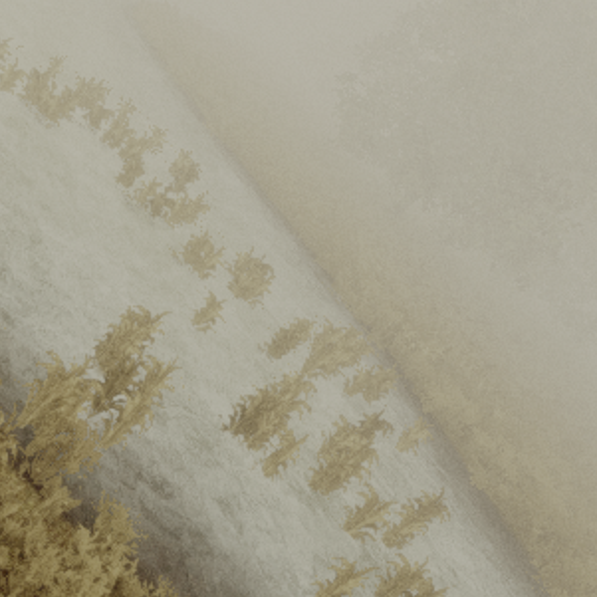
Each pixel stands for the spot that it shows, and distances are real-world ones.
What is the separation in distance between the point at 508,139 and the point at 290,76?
27.0m

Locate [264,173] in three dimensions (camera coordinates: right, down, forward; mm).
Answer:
(-1022, -3614, 17803)

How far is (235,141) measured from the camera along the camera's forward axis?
18.3 metres

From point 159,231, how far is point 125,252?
1589mm

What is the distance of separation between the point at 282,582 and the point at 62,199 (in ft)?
18.9

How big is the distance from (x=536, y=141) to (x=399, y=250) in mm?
8679

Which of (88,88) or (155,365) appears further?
(88,88)

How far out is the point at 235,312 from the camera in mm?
10626

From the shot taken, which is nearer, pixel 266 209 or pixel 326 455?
pixel 326 455

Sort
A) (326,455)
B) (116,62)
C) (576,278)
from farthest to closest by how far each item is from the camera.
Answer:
(576,278) → (116,62) → (326,455)

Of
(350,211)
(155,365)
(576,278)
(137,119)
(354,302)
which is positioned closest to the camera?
(155,365)

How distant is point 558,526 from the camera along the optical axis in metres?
12.9

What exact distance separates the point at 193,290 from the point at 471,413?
6.66 metres

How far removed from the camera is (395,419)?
486 inches

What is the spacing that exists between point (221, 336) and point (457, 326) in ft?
38.9

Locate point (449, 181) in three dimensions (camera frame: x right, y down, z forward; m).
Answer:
(6.94, -5.79, 31.42)

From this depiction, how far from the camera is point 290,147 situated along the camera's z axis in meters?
22.5

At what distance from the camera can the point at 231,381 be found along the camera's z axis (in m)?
8.88

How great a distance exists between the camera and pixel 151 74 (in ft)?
59.0

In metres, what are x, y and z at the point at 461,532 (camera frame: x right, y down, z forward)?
(2.36, 3.49, 10.91)

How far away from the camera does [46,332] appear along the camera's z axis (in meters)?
6.39
